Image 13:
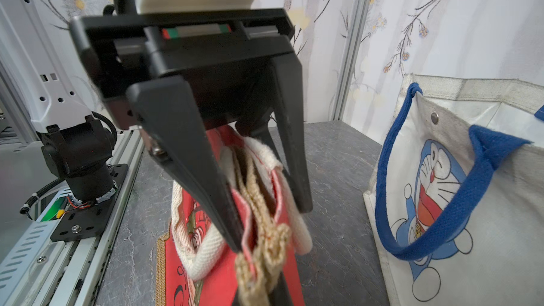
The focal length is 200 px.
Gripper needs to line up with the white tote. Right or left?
Right
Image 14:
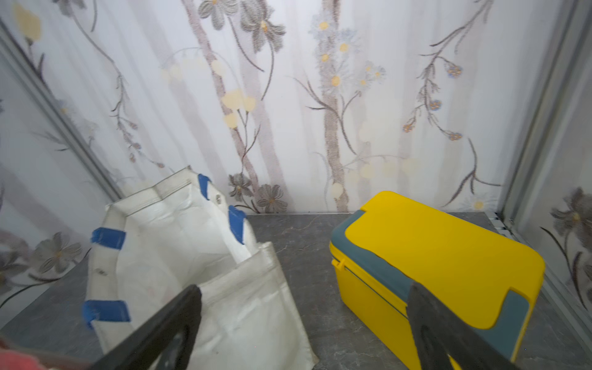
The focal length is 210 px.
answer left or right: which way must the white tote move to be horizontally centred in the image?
Right
